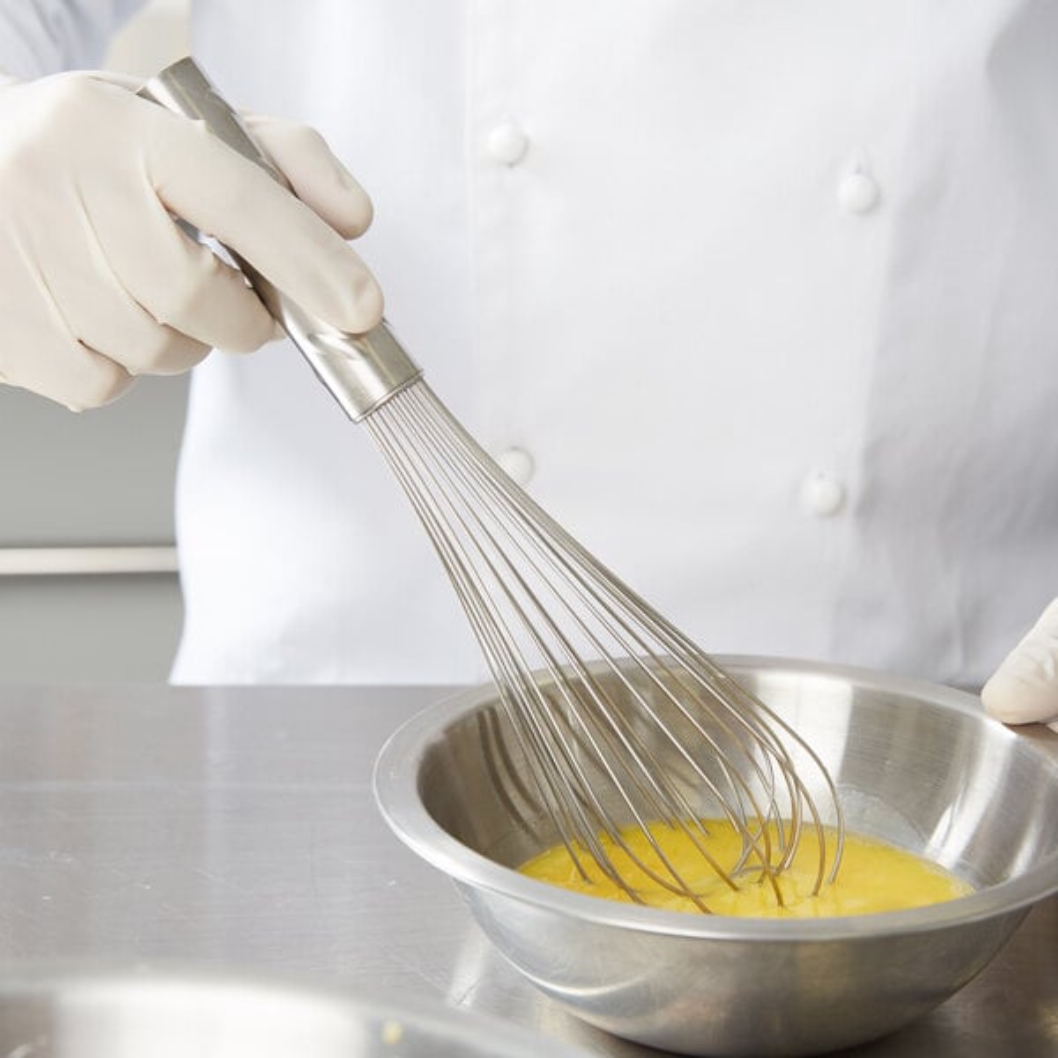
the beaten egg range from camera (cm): 66.1
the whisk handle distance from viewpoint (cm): 67.4
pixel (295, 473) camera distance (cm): 91.1
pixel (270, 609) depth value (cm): 91.9
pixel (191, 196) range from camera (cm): 70.1
